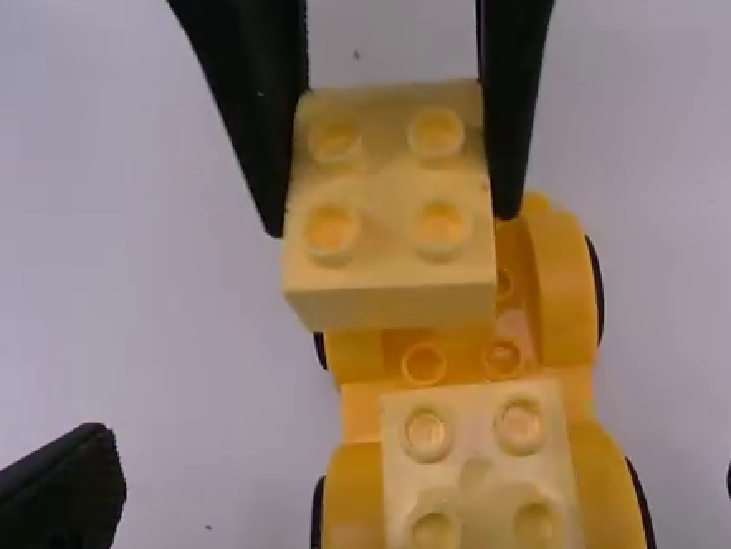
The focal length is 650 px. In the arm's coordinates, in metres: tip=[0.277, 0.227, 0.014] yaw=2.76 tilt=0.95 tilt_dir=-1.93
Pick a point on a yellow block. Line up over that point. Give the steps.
Yellow block: at (389, 204)
Going straight down, the gripper lands at: (425, 465)
Gap right in the picture: about -0.004 m
Gap up in the picture: about 0.035 m
Picture right, in the arm's axes = (cos(yaw), sin(yaw)) = (cos(2.76), sin(2.76)) = (-0.928, 0.372)
Picture up, in the arm's axes = (-sin(yaw), cos(yaw)) = (-0.372, -0.928)
Move = gap right * picture right + gap up * picture up = -0.004 * (-0.928, 0.372) + 0.035 * (-0.372, -0.928) = (-0.009, -0.034) m
New position = tip + move = (0.277, 0.227) + (-0.009, -0.034) = (0.268, 0.193) m
Length of the move = sqrt((-0.009)^2 + (-0.034)^2) = 0.035 m
Lined up before moving (within 0.02 m)? 0.035 >= 0.02, so no
